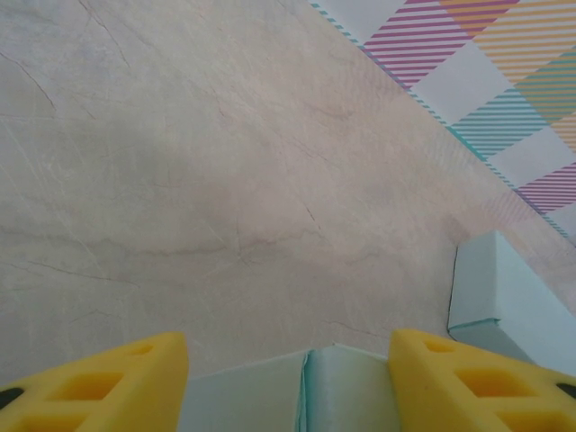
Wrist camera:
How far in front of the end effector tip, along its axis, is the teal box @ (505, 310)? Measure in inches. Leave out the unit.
5.7
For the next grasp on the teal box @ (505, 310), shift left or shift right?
right
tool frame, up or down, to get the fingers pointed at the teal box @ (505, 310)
down
